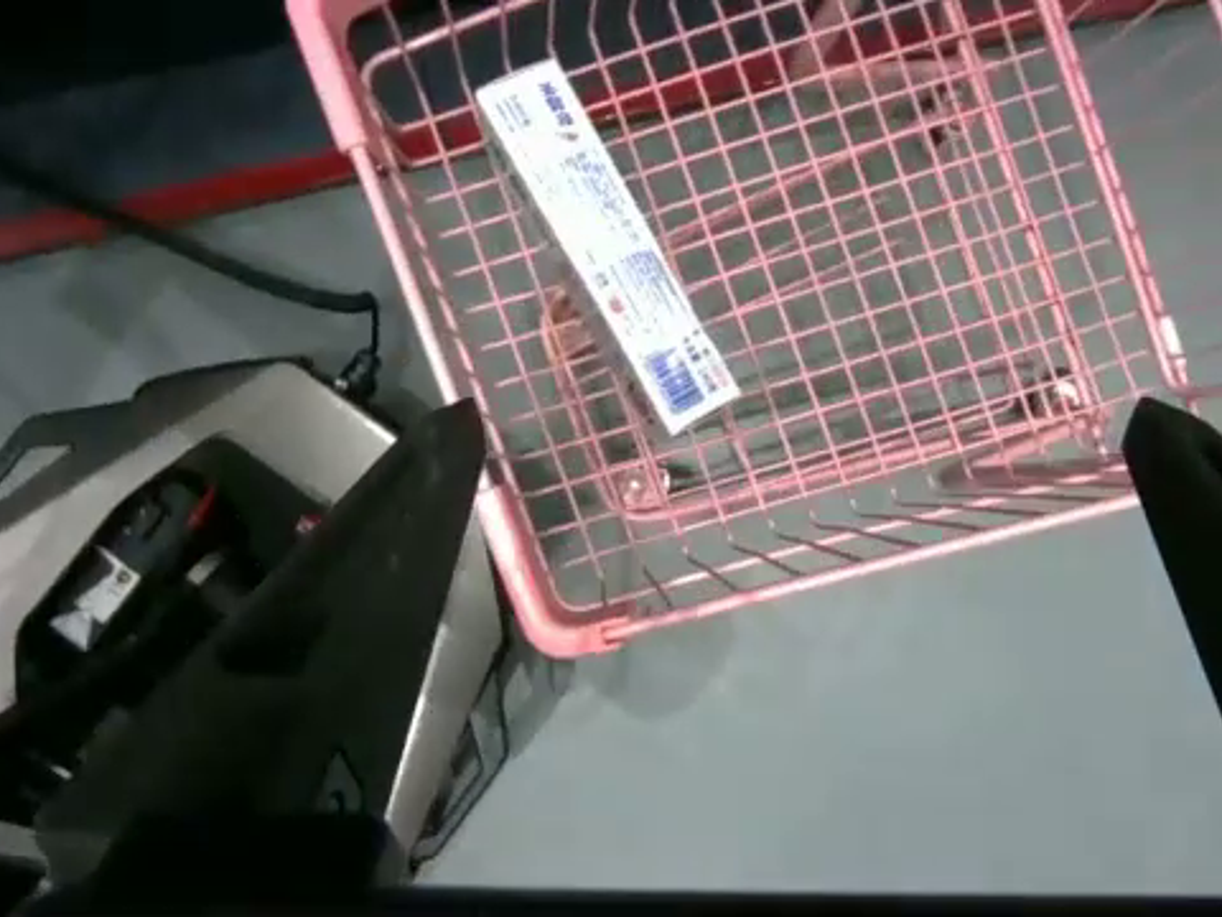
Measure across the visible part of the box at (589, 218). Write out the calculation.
Real span ≈ 19.7 cm
Edge pixels: (509, 74), (702, 418)
Span in pixels = sqrt((702 - 509)^2 + (418 - 74)^2) = 394 px
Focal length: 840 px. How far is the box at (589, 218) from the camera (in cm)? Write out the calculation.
Distance = focal length * real span / span in pixels = 840 * 19.7 / 394 = 42.0 cm
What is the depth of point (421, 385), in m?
1.046
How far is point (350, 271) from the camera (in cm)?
104.8
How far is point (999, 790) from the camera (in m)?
1.106
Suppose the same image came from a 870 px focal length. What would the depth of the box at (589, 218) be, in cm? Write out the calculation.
Distance = focal length * real span / span in pixels = 870 * 19.7 / 394 = 43.5 cm
